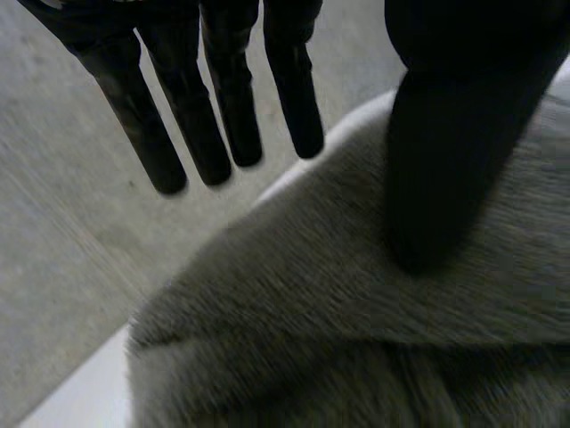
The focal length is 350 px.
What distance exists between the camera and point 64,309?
1.493ft

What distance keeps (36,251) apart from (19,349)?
119 mm

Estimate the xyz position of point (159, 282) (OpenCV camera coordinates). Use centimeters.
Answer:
(-19.4, 10.0, 53.7)

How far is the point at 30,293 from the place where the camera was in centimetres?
43.6

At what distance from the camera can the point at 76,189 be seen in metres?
0.48

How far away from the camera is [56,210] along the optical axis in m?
0.47

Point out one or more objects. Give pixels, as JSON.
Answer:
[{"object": "towel", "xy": [356, 312]}]

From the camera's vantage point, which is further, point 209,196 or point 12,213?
point 209,196

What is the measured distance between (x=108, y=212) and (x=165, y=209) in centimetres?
8.4

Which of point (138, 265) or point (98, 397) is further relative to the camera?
point (138, 265)

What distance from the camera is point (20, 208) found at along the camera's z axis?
17.35 inches

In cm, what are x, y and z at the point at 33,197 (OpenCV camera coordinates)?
(-32.8, -2.5, 45.1)

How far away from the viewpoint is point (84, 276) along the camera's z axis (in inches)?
18.68

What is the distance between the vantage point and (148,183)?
0.54 meters

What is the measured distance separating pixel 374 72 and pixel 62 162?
80.4cm

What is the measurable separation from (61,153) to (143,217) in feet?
0.46

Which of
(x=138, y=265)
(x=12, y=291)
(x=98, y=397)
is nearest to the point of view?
(x=98, y=397)

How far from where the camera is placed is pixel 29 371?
1.395 feet
